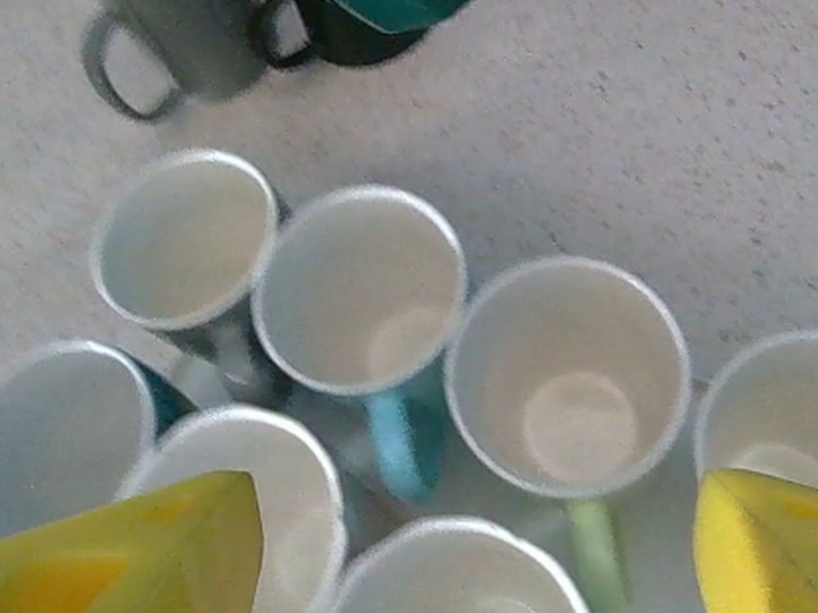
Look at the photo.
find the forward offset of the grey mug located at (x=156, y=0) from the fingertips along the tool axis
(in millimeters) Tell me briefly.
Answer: 353 mm from the fingertips.
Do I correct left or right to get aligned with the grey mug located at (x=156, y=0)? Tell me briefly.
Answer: Left, judging by the image.
